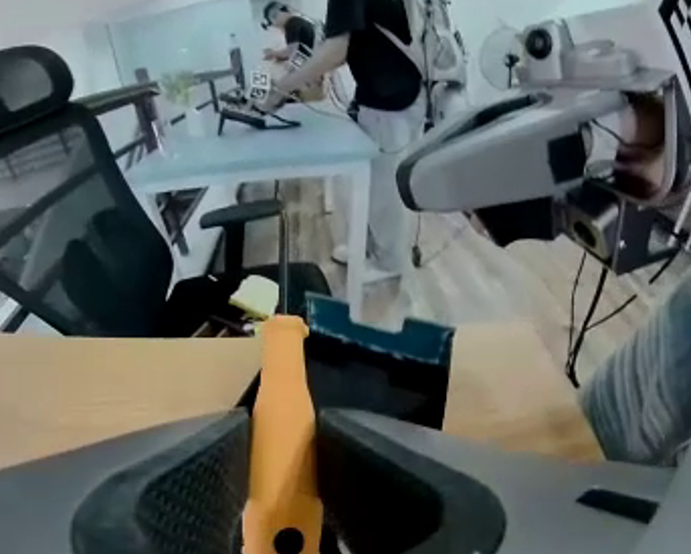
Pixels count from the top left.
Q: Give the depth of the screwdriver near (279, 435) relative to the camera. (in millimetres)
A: about 105 mm
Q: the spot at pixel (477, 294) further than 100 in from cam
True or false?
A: false
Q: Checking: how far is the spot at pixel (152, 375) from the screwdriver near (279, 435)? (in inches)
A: about 8.4 in
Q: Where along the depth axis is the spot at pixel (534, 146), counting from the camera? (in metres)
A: about 0.113 m
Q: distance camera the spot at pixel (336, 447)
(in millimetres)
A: about 100 mm
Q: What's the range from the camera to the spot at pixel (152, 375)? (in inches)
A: about 9.6 in
